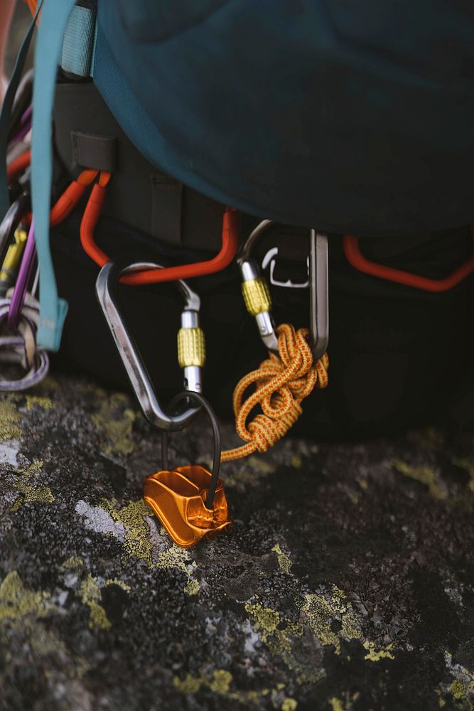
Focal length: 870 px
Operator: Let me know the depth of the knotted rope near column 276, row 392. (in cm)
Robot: 53.9 cm
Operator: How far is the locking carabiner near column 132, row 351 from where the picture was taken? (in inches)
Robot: 20.9 in
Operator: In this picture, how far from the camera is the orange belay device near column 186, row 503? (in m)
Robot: 0.506 m
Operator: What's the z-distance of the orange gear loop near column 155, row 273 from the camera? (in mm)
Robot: 546 mm
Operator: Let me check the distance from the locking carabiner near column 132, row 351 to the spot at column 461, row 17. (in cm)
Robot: 26.0 cm
